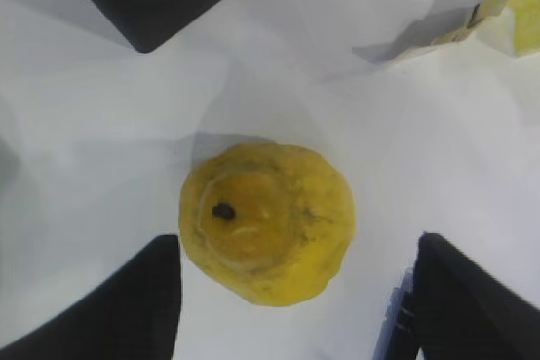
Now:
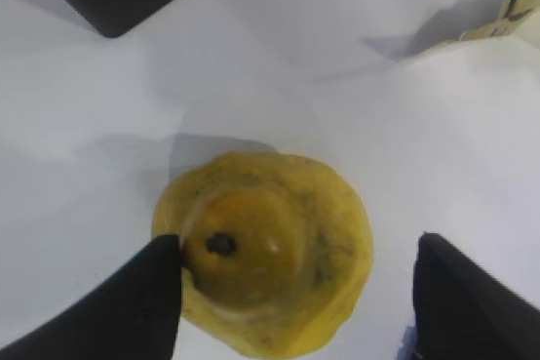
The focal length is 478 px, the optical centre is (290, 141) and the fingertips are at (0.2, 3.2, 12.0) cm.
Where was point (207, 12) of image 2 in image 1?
[221, 29]
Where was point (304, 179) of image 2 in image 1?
[296, 164]
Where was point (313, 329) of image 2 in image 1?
[305, 281]
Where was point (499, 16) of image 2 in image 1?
[465, 24]
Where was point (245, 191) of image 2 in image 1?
[244, 173]
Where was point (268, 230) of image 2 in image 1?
[261, 202]
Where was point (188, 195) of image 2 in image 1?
[205, 179]
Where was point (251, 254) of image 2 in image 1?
[247, 219]
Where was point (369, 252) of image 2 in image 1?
[351, 221]
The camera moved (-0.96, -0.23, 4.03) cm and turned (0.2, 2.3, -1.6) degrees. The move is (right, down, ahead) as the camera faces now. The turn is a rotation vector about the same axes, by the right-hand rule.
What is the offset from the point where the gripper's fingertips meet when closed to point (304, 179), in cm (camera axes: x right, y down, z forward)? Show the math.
In image 1: (296, 164)
Lens distortion: small
Without the rotation = (296, 164) rotated by (-0.2, -2.3, 1.6) degrees = (276, 166)
Parallax in x = 276 − 304 = -28 px
Pixels from centre = 276 − 290 = -14 px
Depth = (focal length × move right − pixels from centre × move ahead) ÷ parallax = (478 × (-0.96) − (-14) × 4.03) ÷ (-28) = (-458.88 − (-56.42)) ÷ (-28) = -402.46 ÷ (-28) = 14.4 cm
Right of the camera = (x − centre x) × depth ÷ focal length = (304 − 290) × 14.4 ÷ 478 = 0.4 cm
Down from the camera = (y − centre y) × depth ÷ focal length = (179 − 141) × 14.4 ÷ 478 = 1.1 cm
Offset = (right, down, depth) − fingertips = (0.4, 1.1, 14.4) − (0.2, 3.2, 12.0) = (0.2, -2.1, 2.4) cm
Is that point where the fingertips would close? no
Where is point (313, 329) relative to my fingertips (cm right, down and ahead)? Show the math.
In image 1: (305, 281)
Lens distortion: small
Without the rotation = (305, 281) rotated by (-0.2, -2.3, 1.6) degrees = (282, 283)
Parallax in y = 283 − 329 = -46 px
Pixels from centre = 283 − 141 = 142 px
Depth = (focal length × move down − pixels from centre × move ahead) ÷ parallax = (478 × (-0.23) − 142 × 4.03) ÷ (-46) = (-109.94 − 572.26) ÷ (-46) = -682.2 ÷ (-46) = 14.8 cm
Right of the camera = (x − centre x) × depth ÷ focal length = (313 − 290) × 14.8 ÷ 478 = 0.7 cm
Down from the camera = (y − centre y) × depth ÷ focal length = (329 − 141) × 14.8 ÷ 478 = 5.8 cm
Offset = (right, down, depth) − fingertips = (0.7, 5.8, 14.8) − (0.2, 3.2, 12.0) = (0.5, 2.6, 2.8) cm
Is that point where the fingertips would close? no
